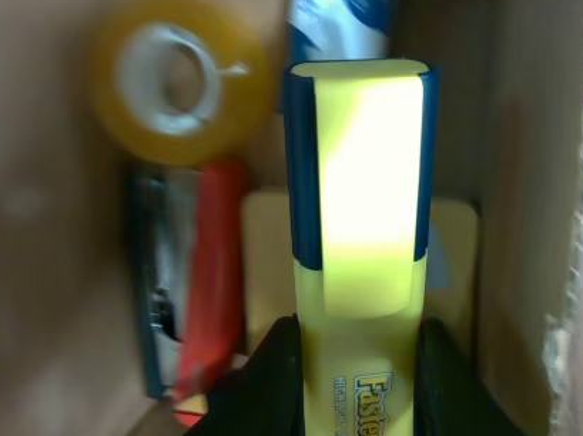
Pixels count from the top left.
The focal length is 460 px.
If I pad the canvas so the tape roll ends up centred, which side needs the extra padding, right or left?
left

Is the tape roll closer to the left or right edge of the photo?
left

